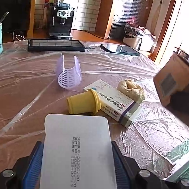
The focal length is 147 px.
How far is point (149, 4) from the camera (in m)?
1.339
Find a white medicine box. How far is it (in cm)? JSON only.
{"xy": [114, 103], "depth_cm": 22.1}
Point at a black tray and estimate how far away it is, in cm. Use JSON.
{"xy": [56, 44], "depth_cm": 36.8}
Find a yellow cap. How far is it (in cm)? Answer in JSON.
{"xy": [84, 104], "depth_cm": 20.0}
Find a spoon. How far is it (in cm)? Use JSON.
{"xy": [3, 17], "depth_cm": 26.1}
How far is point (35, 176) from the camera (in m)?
0.086
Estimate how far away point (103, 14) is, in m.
1.474
